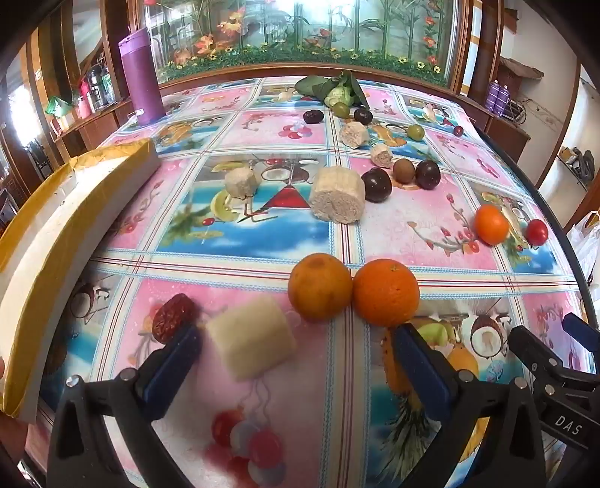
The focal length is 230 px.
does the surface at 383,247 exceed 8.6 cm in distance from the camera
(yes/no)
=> Yes.
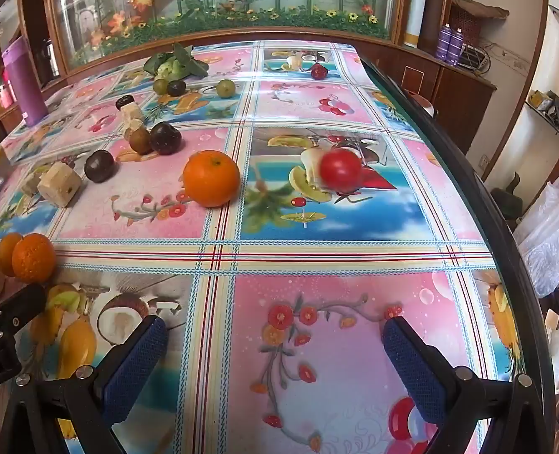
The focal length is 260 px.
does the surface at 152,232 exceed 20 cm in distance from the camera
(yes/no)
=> No.
